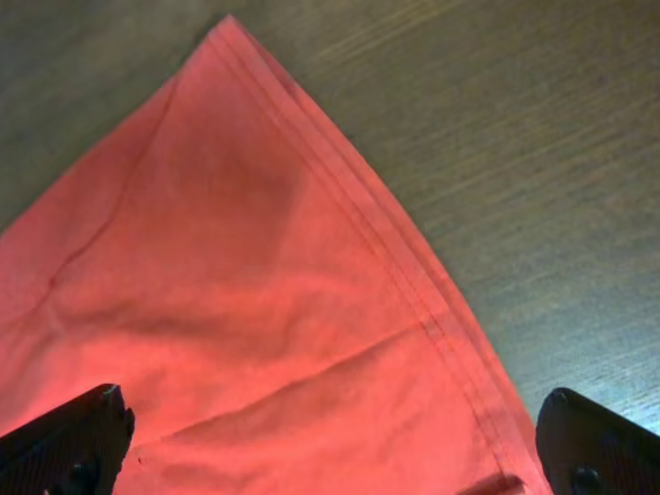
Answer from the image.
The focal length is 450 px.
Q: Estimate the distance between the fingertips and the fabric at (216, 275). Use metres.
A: 0.131 meters
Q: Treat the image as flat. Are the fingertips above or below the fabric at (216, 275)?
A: below
